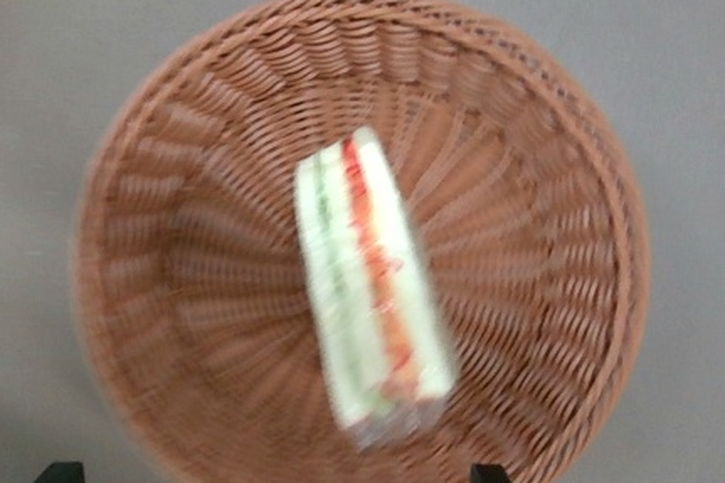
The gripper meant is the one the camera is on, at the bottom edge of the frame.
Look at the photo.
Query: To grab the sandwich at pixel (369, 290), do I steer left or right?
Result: I'm going with right.
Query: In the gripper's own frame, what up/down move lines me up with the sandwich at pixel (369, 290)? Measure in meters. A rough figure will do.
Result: The up/down move of the end effector in its own frame that lines it up with the sandwich at pixel (369, 290) is 0.02 meters up.
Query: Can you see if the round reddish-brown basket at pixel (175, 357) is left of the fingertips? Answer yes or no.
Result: Yes.
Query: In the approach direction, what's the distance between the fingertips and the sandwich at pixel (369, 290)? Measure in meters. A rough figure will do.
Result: About 0.12 meters.
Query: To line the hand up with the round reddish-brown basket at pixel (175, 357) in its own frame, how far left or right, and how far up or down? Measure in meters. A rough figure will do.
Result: It's 0.08 meters to the left and 0.04 meters down.
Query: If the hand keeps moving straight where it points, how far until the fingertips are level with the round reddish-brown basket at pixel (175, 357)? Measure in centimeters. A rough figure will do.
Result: 22 centimeters.
